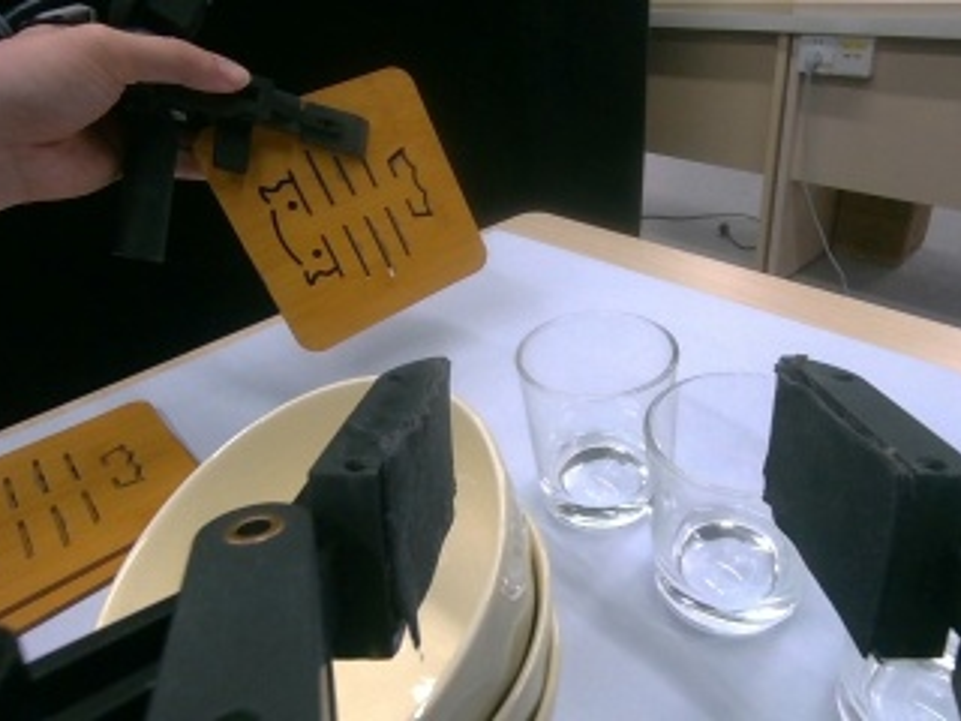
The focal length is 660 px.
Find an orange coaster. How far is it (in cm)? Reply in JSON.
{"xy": [355, 229], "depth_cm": 40.9}
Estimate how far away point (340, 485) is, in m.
0.069
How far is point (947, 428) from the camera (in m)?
0.359
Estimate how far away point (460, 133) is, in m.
1.476
